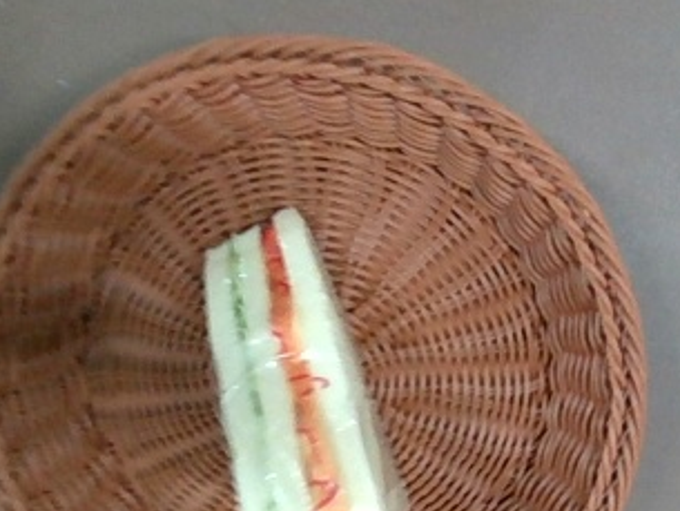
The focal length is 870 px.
1. Please report the distance between the lens and point (x=150, y=295). Round it.
16 in
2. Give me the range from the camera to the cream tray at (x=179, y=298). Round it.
Not in frame
3. Camera-to-round reddish-brown basket at (x=540, y=489) range? Round it.
15 in
